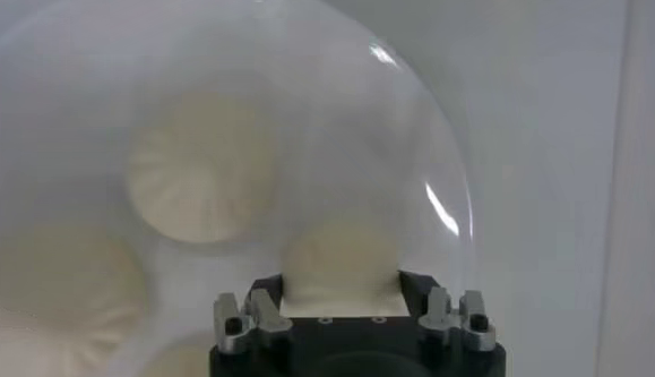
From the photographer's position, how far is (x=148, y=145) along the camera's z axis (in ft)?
0.650

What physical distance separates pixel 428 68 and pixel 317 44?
8.6 centimetres

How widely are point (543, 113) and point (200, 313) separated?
0.287 metres

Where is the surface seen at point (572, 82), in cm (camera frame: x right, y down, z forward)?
(19.9, -8.6, 30.2)

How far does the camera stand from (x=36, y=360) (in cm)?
17.7

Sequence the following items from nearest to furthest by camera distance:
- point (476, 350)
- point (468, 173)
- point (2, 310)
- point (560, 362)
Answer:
point (476, 350) < point (2, 310) < point (468, 173) < point (560, 362)

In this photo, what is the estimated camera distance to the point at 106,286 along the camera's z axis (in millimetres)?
191

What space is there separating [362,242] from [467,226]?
8.7 centimetres

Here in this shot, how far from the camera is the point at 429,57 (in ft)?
0.848

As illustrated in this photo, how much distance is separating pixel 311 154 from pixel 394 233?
0.077 meters

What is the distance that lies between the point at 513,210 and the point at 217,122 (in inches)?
8.82

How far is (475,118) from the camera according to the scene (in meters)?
0.272

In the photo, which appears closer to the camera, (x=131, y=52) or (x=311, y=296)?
(x=131, y=52)

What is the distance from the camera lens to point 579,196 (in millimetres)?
309

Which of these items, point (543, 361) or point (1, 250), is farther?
point (543, 361)

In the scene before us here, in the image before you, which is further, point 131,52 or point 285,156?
point 285,156

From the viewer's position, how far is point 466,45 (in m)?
0.268

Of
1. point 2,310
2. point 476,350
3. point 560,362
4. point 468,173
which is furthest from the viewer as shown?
point 560,362

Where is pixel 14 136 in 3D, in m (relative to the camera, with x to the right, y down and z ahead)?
(-0.150, -0.025, 0.177)

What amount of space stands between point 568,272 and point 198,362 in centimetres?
29.3

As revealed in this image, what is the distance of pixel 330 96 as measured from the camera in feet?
0.741

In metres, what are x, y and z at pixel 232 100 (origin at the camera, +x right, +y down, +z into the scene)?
(-0.053, -0.050, 0.211)

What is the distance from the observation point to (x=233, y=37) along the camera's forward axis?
20.4 cm
